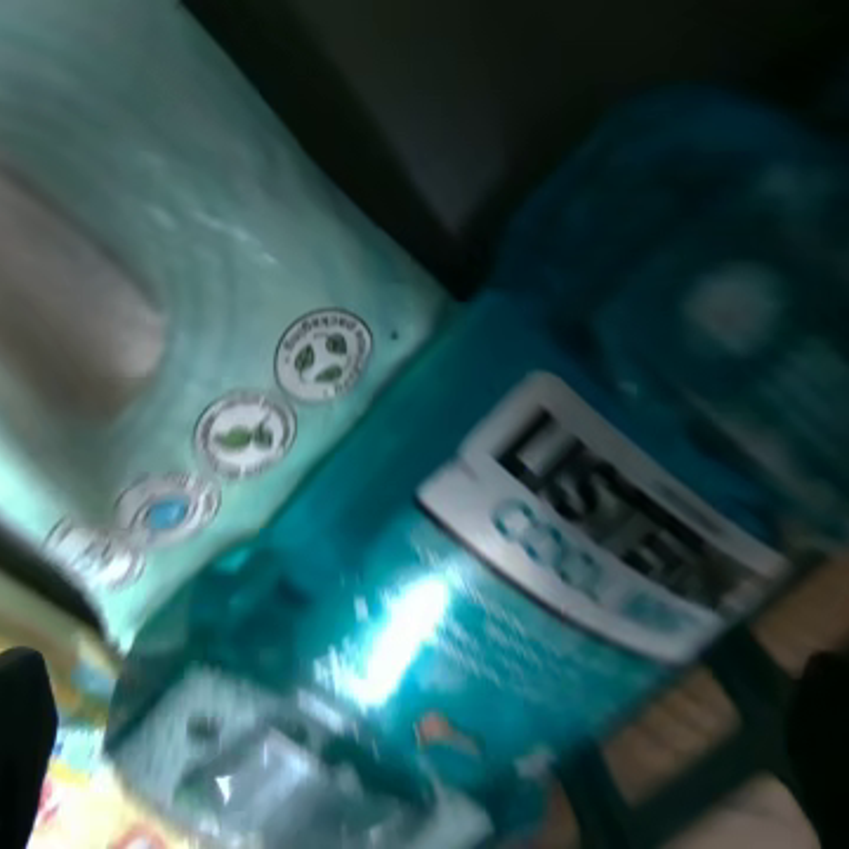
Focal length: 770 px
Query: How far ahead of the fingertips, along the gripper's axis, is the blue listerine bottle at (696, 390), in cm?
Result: 2.8 cm.
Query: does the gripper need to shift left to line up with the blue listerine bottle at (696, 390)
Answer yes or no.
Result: No.
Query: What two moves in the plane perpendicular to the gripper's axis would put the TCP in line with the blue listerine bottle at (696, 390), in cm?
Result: Right: 4.1 cm, up: 2.9 cm.
